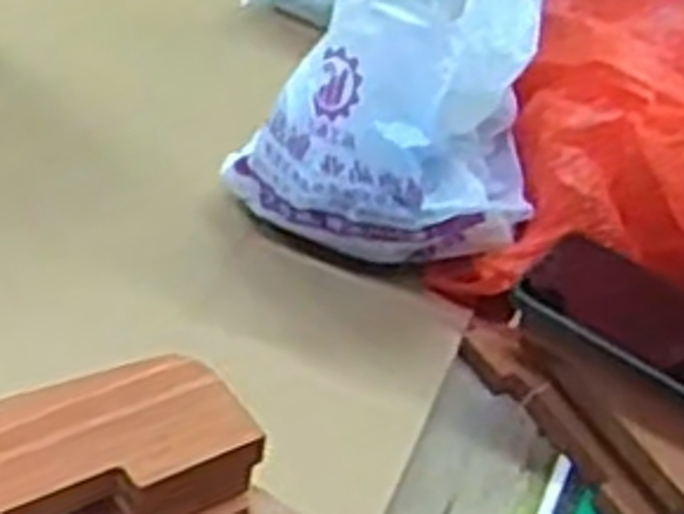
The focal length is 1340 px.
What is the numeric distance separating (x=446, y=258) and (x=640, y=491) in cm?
18.2

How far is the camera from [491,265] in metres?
0.759

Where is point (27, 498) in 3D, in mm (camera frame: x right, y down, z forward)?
(-105, 80, 440)

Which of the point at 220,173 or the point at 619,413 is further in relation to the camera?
the point at 220,173

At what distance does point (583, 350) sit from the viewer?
692mm

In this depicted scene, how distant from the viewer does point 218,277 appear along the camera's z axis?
2.516ft

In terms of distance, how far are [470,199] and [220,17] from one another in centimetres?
33.8

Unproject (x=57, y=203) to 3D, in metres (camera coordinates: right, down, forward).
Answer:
(-0.172, -0.032, 0.807)

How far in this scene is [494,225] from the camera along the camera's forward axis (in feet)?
2.449

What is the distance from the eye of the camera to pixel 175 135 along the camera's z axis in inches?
32.84

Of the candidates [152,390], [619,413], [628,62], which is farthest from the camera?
[628,62]

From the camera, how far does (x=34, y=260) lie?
78.7 cm

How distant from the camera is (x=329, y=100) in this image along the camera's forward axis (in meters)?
0.700

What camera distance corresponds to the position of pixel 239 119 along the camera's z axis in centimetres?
82.8

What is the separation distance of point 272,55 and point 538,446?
0.346 meters

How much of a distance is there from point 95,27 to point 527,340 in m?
0.401

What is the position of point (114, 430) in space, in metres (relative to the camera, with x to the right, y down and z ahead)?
(-0.079, 0.060, 0.458)

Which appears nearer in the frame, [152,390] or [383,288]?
[152,390]

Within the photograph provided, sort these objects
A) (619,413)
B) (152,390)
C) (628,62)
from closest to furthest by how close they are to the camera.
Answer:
(152,390) → (619,413) → (628,62)

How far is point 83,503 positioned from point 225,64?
0.502 metres

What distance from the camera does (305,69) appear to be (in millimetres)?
716

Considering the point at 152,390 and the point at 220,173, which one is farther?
the point at 220,173

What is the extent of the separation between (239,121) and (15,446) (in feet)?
1.336
